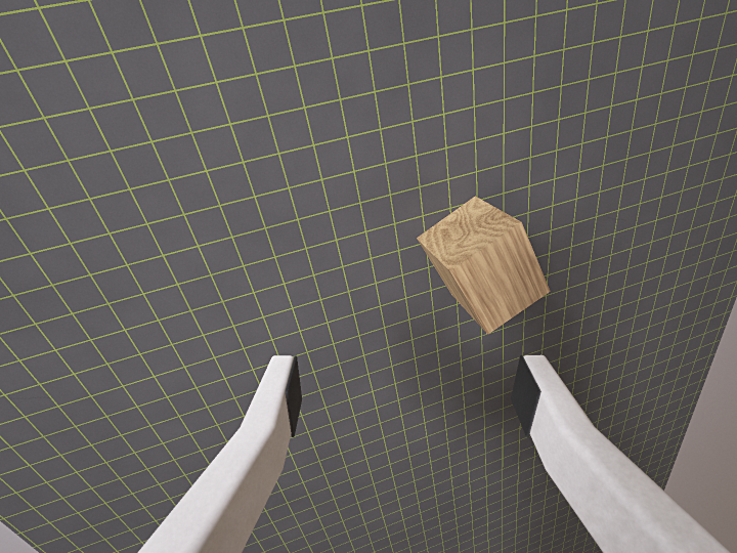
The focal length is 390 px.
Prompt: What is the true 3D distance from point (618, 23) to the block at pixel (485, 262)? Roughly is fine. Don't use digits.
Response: sixteen centimetres

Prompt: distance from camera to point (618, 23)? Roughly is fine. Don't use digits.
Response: twenty-two centimetres

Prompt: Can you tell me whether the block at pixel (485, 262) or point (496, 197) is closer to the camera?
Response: the block at pixel (485, 262)

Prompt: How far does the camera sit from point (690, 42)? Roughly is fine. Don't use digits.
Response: twenty-four centimetres

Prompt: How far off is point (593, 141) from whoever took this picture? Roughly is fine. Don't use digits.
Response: twenty-five centimetres

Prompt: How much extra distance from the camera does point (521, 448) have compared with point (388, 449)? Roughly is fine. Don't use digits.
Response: six centimetres

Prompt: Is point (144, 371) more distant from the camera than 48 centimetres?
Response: no

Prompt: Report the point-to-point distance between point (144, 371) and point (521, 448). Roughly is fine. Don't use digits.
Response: thirty-five centimetres

